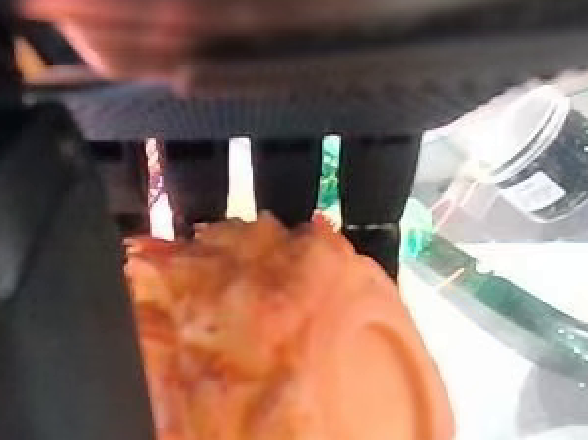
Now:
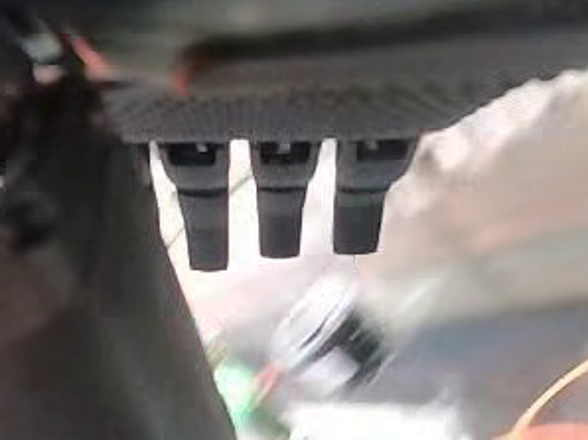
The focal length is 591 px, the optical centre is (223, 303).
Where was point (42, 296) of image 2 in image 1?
on the gripper
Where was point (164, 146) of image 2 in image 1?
on the gripper
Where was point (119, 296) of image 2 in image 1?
on the gripper
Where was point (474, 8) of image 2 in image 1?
on the gripper
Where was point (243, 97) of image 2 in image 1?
on the gripper
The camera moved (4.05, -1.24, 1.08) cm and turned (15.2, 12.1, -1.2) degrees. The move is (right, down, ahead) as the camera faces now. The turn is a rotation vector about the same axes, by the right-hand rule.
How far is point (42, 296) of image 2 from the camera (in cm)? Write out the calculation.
Match in image 1: it moves with the camera, so can't triangulate
Depth ~ 5.7 cm
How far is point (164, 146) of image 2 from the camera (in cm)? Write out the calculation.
Match in image 1: it moves with the camera, so can't triangulate
Depth ~ 11.5 cm
